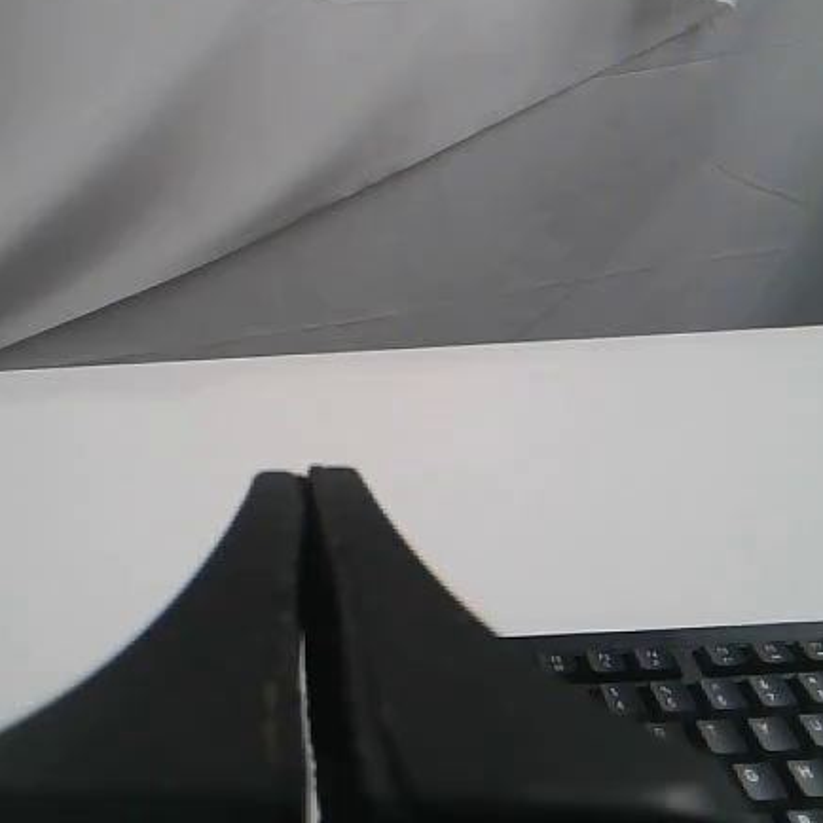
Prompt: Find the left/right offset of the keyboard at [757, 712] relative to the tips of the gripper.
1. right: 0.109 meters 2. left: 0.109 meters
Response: 1

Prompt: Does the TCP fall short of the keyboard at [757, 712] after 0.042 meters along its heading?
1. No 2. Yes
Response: 2

